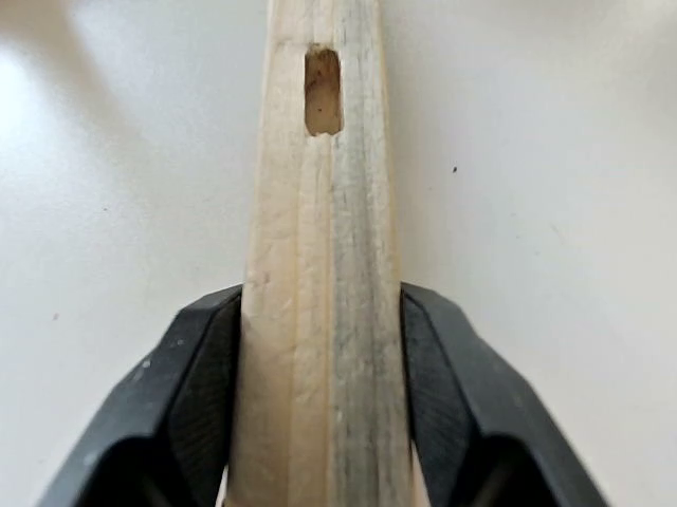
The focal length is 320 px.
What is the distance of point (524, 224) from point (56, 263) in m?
0.17

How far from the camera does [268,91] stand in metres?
0.10

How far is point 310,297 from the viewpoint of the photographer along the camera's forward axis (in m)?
0.08

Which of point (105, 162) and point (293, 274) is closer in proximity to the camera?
point (293, 274)

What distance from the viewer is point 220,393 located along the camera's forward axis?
70 mm

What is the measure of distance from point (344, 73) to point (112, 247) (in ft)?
0.32

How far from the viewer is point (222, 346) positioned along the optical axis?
73mm

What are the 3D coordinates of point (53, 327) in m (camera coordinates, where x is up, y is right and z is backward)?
(-0.018, -0.092, -0.106)

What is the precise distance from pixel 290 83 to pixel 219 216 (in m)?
0.05

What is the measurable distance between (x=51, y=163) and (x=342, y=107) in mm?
115

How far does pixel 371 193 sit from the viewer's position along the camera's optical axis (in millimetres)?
90

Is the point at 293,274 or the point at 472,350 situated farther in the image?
the point at 293,274

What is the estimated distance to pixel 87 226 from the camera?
0.12 meters

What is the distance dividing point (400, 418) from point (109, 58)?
0.18 metres

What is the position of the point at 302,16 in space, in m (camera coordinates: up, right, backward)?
(0.087, -0.010, -0.109)

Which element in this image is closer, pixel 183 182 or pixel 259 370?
pixel 259 370

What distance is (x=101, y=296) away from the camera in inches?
4.29

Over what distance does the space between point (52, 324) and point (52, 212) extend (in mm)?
42

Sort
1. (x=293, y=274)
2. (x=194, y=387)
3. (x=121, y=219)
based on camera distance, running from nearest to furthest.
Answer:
(x=194, y=387) → (x=293, y=274) → (x=121, y=219)

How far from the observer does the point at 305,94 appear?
0.10 m

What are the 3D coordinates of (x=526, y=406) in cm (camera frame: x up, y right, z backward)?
(-2.3, 3.3, -5.5)

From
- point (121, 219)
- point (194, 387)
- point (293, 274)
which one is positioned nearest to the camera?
point (194, 387)

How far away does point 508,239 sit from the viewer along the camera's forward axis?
0.384ft
